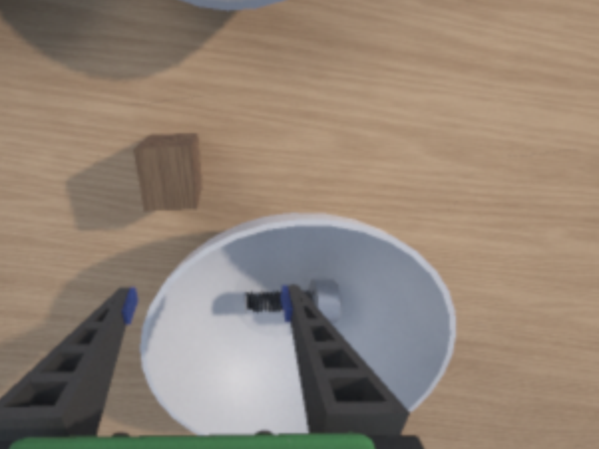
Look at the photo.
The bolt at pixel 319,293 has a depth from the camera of 23.4 centimeters.
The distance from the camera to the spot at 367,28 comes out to 20.5 centimeters.
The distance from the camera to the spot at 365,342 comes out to 26.9 centimeters.
